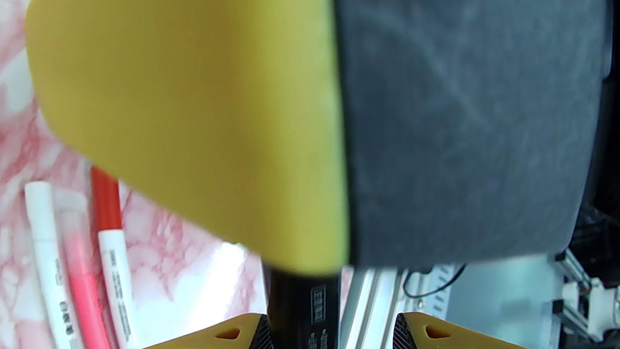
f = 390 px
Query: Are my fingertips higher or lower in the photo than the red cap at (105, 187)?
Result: lower
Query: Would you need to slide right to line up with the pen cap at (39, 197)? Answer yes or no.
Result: no
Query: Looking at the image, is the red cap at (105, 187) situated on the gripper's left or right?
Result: left
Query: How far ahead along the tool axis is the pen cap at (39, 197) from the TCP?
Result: approximately 6.8 centimetres
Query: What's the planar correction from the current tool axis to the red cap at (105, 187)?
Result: left by 11.4 centimetres, down by 2.4 centimetres
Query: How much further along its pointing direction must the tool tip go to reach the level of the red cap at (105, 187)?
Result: approximately 9.4 centimetres
